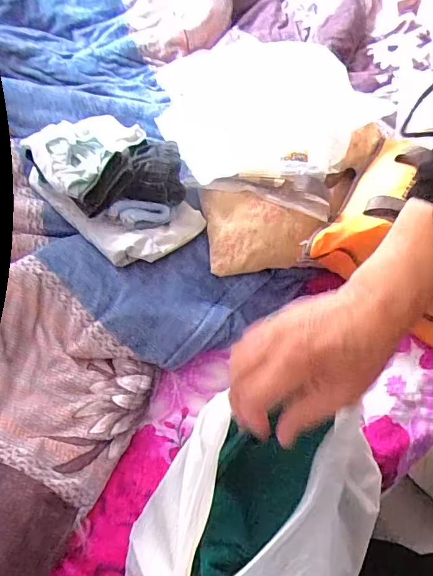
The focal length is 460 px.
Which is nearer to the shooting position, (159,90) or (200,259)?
(200,259)

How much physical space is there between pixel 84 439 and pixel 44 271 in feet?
0.874

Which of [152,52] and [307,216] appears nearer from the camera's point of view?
[307,216]

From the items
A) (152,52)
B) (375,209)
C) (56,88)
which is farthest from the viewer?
(152,52)

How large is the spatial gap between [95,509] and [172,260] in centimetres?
37.7

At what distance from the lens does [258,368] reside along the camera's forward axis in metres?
0.326

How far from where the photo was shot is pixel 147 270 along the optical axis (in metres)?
0.739

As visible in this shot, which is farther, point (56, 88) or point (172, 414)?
point (56, 88)

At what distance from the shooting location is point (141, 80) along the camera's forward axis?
3.534 ft

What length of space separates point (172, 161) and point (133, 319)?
25.7cm

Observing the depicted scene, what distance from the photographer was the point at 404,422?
2.398 feet

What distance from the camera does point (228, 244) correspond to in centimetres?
74.8

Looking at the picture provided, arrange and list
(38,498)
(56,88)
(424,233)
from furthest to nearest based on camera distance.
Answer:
(56,88) > (38,498) > (424,233)

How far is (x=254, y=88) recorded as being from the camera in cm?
109.9

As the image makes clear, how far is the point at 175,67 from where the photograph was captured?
1087mm

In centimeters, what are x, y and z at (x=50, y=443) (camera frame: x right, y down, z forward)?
(-22.0, 20.7, 61.1)

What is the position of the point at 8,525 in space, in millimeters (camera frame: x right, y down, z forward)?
(-247, 284, 549)

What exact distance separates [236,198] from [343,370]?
508 millimetres

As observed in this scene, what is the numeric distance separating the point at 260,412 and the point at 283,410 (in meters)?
0.017

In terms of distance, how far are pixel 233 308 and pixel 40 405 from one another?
12.93 inches

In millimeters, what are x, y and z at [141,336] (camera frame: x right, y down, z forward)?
(-114, 74, 700)

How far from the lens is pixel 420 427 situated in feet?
2.405

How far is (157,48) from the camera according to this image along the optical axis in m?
1.110
